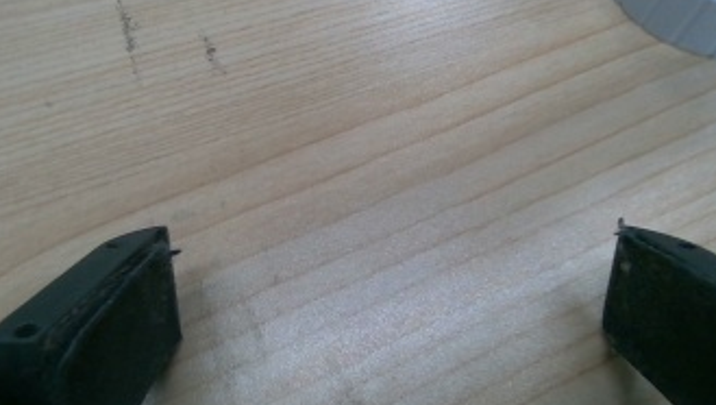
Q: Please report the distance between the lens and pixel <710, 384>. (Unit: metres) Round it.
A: 0.07 metres from the camera.
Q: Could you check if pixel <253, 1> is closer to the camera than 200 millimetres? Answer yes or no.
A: Yes.
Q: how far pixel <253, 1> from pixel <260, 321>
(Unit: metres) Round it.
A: Close to 0.10 metres.
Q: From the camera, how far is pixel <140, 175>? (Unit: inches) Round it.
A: Pixel <140, 175> sits about 4 inches away.
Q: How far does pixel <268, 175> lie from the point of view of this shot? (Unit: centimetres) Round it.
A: Around 12 centimetres.
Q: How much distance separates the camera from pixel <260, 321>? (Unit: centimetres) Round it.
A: I'd say 10 centimetres.
